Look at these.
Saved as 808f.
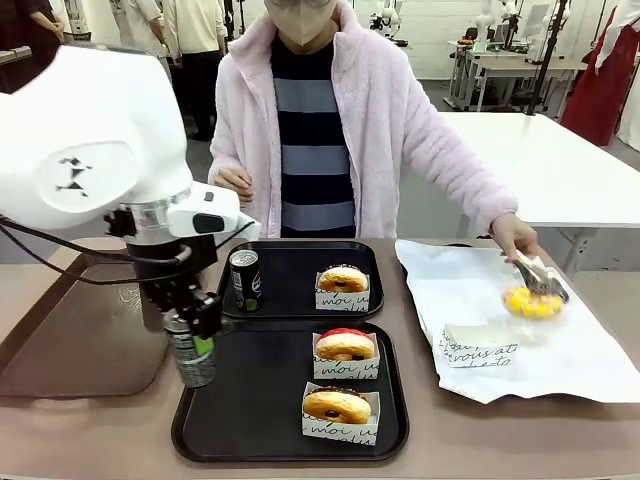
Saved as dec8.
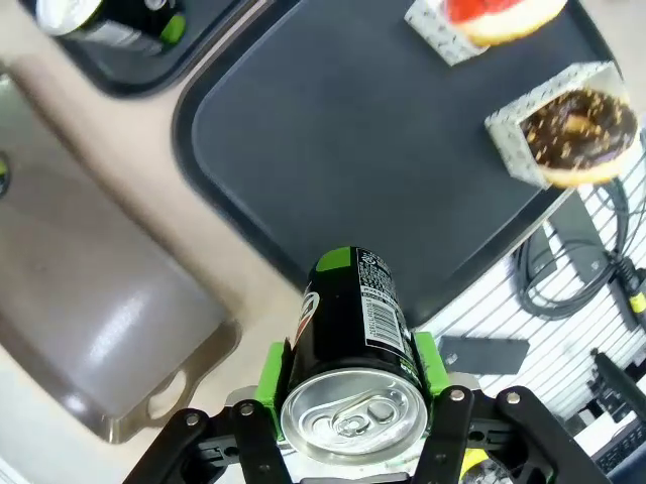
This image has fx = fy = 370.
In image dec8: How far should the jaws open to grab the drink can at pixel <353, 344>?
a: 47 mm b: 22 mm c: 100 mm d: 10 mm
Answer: a: 47 mm
